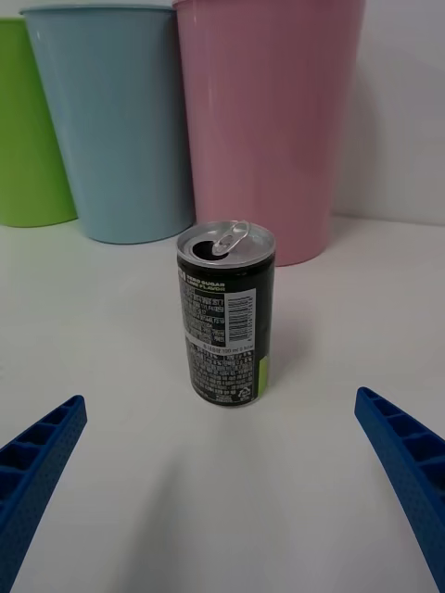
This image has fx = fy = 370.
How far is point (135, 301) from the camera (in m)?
0.329
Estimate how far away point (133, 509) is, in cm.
17.8
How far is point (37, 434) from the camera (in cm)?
12.0
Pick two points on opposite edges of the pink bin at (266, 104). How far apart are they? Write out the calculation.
Actual span ≈ 13.6 cm
Edges: (189, 132), (339, 132)
Span in the image = 339 − 189 = 150 px
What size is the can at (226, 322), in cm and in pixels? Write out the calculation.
Actual span ≈ 11.1 cm
Edges: (226, 221), (226, 405)
Span in the image = 405 − 221 = 184 px
